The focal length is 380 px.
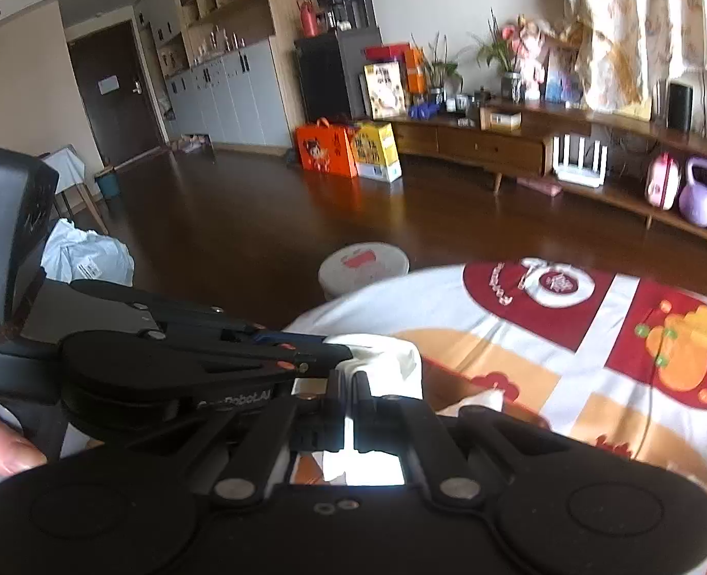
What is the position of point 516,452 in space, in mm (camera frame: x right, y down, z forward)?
(32, 32, 65)

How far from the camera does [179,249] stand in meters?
1.995

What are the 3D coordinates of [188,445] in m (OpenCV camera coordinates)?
(-0.033, 0.032, 0.067)

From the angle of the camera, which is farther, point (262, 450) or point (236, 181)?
point (236, 181)

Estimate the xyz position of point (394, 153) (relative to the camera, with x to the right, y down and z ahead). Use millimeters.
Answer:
(230, -760, 2069)

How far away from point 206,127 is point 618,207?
387.1cm

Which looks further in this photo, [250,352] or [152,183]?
[152,183]

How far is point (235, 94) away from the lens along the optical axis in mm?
3002

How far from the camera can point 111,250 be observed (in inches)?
28.74

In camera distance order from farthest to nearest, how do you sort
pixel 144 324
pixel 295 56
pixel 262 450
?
pixel 295 56 → pixel 144 324 → pixel 262 450

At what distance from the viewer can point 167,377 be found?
9.7 centimetres

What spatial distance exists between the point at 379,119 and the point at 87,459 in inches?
88.82

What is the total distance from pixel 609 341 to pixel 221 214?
226.7cm

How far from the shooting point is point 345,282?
1.120m

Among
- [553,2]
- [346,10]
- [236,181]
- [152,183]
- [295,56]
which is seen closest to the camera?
[553,2]

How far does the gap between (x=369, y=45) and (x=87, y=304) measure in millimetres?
2448

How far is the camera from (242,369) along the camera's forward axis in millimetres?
124

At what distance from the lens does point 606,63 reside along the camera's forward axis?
1183 millimetres

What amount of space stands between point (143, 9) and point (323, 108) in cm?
366.2

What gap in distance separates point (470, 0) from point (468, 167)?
3.332 feet

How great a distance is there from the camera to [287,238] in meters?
1.853

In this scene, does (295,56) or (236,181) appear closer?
(295,56)

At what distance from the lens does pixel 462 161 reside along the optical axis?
1830 millimetres
